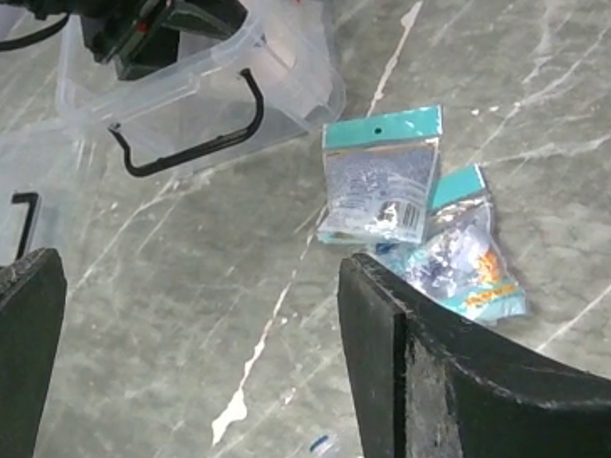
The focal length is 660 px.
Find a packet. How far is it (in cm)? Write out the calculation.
Position in the image: (378, 156)
Opposite edges: (326, 171), (433, 177)
Size in the image = √((433 − 326)² + (177 − 171)²) = 107 px
Real size ≈ 6.7 cm
Distance = focal length × real size / size in the image = 660 × 6.7 / 107 = 41.3 cm
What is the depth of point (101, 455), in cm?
47.4
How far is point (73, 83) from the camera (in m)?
0.456
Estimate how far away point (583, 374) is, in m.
0.079
